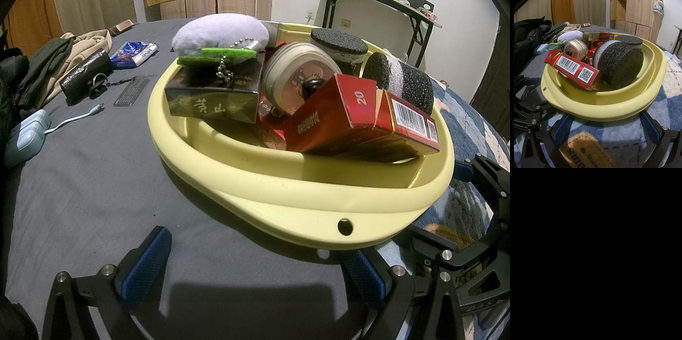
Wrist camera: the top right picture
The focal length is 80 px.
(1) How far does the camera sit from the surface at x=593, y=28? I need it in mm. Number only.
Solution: 435
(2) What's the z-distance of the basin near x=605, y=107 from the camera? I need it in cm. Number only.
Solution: 7.5
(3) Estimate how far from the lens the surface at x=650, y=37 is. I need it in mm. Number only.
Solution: 1144
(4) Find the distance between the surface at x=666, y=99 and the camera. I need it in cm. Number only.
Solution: 10.1
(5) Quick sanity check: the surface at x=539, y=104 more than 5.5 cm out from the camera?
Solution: Yes
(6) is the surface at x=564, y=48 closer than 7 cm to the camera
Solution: No
